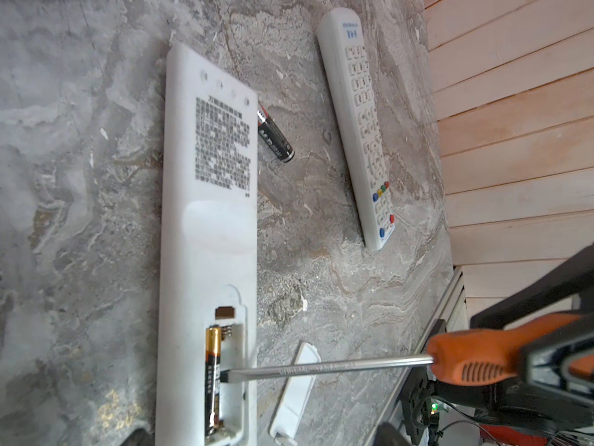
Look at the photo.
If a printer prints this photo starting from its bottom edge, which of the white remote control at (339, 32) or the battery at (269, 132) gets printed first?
the battery
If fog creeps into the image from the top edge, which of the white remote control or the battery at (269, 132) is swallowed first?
the white remote control
